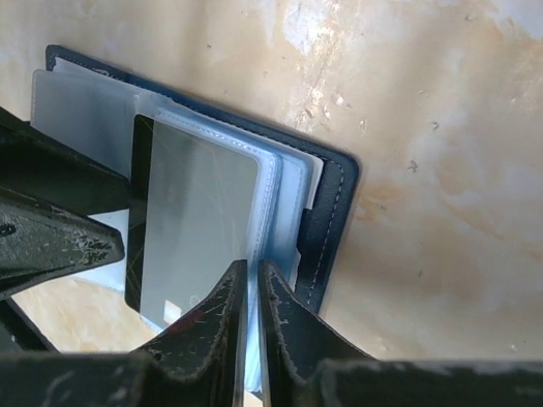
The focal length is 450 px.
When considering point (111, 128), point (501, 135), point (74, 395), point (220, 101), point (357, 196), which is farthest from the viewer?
point (111, 128)

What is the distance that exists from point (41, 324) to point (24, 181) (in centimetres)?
16.8

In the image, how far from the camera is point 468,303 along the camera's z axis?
0.120 metres

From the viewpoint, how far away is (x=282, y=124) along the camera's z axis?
14.0 centimetres

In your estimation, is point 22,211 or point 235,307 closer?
point 235,307

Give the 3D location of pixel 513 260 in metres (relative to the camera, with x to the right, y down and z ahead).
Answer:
(0.060, 0.014, 0.111)

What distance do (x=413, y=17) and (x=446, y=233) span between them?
0.183 ft

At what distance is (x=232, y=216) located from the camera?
0.494 feet

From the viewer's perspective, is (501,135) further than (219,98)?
No

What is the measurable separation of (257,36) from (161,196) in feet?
0.226

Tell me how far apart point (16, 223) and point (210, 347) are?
9.6 cm

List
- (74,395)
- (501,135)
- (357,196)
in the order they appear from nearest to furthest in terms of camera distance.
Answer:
(74,395) → (501,135) → (357,196)

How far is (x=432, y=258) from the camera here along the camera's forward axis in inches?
4.84

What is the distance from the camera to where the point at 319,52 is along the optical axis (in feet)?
0.416

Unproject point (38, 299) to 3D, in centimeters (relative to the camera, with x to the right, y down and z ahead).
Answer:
(-15.2, 6.2, 28.8)

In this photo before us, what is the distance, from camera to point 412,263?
0.127 meters

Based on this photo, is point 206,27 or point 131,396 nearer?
point 131,396

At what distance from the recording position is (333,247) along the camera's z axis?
140 mm

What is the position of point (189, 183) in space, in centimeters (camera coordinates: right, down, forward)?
(-2.9, -0.7, 15.9)

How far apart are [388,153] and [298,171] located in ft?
0.089

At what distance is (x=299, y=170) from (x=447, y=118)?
0.143 feet

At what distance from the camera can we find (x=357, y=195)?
131mm

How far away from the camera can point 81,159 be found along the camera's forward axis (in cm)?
16.7
